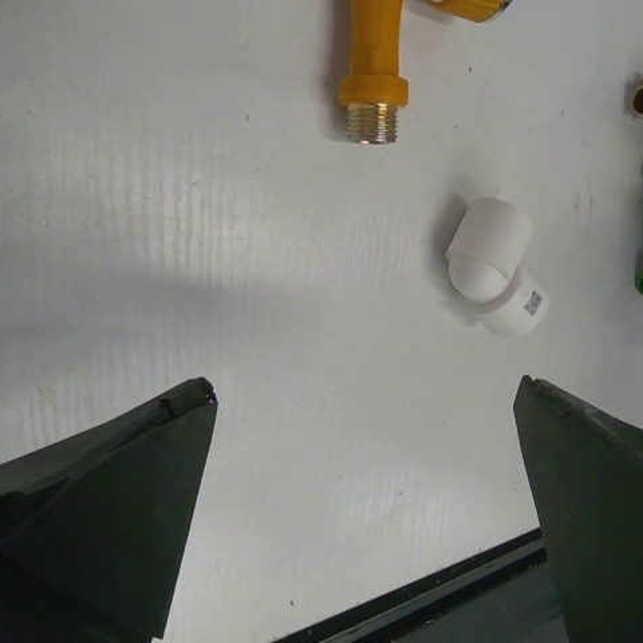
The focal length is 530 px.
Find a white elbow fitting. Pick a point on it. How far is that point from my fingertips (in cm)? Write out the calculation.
Where the fingertips would meet: at (364, 390), depth ≈ 14.9 cm
White elbow fitting: at (508, 298), depth ≈ 24.8 cm
Forward = object depth - fingertip depth = 24.8 - 14.9 = 9.9 cm
Right of the fingertips ≈ 6.7 cm
Down from the fingertips ≈ -3.2 cm
Straight-line distance = sqrt(forward^2 + right^2 + down^2) = sqrt(9.9^2 + 6.7^2 + (-3.2)^2) = 12.4 cm
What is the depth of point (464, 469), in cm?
31.5
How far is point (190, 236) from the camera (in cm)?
18.5
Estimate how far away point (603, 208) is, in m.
0.340
